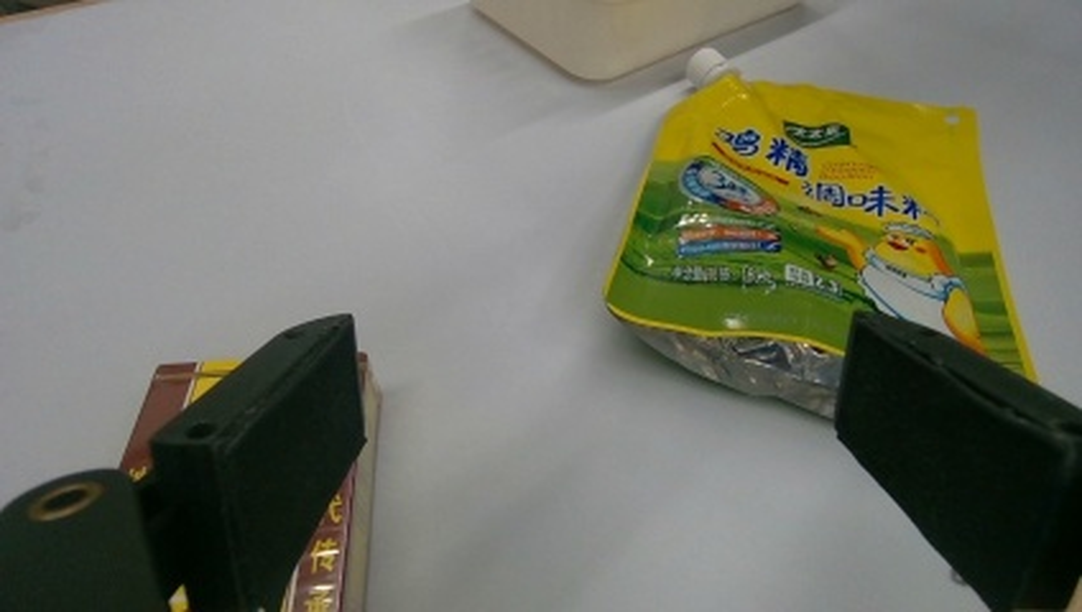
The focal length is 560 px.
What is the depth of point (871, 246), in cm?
20.9
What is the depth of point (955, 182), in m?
0.254
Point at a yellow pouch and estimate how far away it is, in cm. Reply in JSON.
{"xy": [817, 240], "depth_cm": 19.8}
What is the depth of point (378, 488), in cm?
16.3
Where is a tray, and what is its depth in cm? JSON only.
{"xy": [613, 26], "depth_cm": 26.9}
